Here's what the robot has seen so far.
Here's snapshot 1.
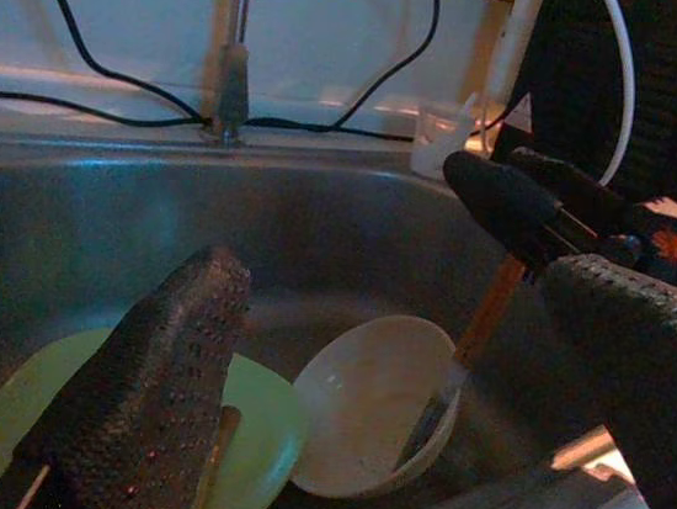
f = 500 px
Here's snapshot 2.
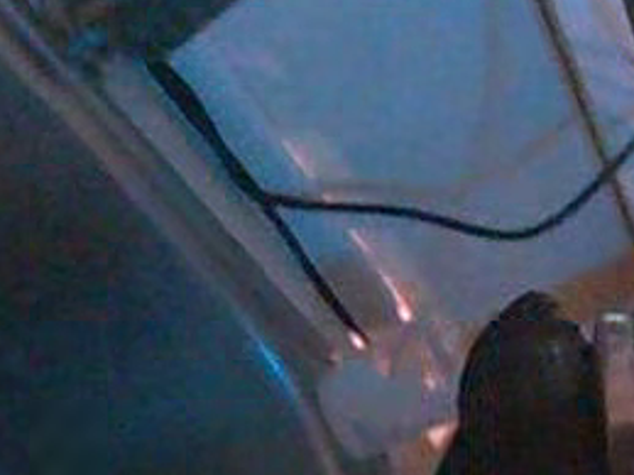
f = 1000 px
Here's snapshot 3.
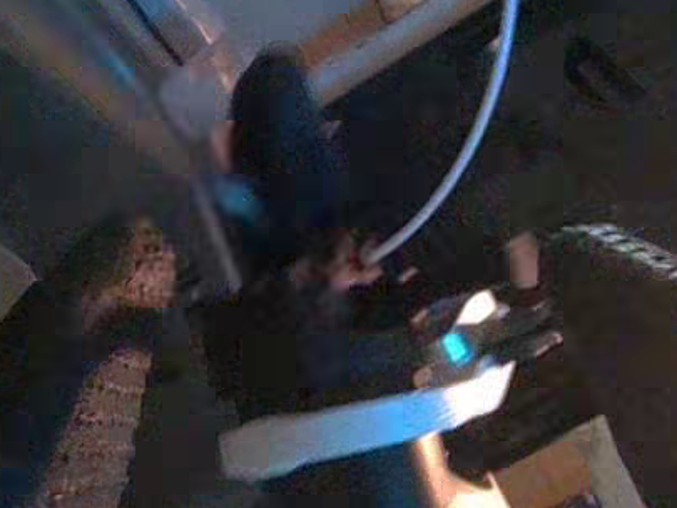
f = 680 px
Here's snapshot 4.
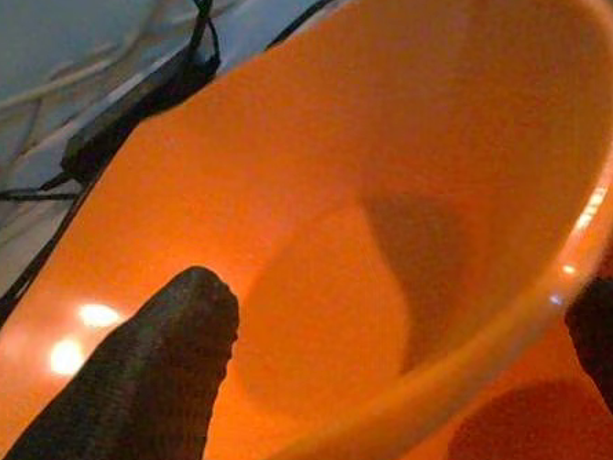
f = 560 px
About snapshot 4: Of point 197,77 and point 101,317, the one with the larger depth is point 197,77.
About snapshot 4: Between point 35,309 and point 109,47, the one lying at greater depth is point 109,47.
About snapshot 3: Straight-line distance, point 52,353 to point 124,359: 0.5 inches.
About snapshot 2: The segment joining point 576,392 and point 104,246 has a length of 15.3 inches.
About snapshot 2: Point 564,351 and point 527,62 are 18.7 inches apart.
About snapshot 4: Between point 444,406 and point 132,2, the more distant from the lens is point 132,2.
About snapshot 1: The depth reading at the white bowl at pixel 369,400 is 16.6 inches.
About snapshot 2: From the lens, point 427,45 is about 20.8 inches away.
